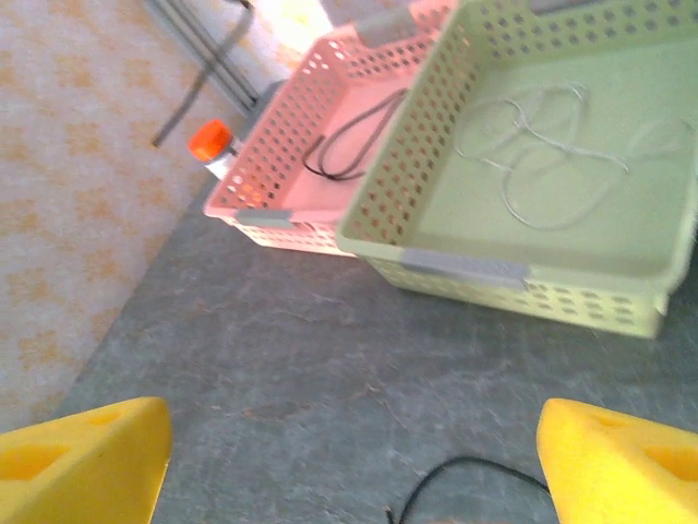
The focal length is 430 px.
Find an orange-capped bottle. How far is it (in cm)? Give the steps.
Location: (214, 144)
Opposite edges: (203, 162), (231, 133)
Size in pixels = sqrt((231 - 203)^2 + (162 - 133)^2) = 40 px
Physical size: about 4.8 cm
Distance from the camera = focal length * physical size / size in pixels = 430 * 4.8 / 40 = 51.6 cm
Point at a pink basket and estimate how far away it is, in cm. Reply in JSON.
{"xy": [313, 104], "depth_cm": 55.3}
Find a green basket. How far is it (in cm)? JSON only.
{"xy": [428, 218], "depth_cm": 38.7}
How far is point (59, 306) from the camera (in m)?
0.613
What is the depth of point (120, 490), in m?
0.075
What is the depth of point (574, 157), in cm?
34.2
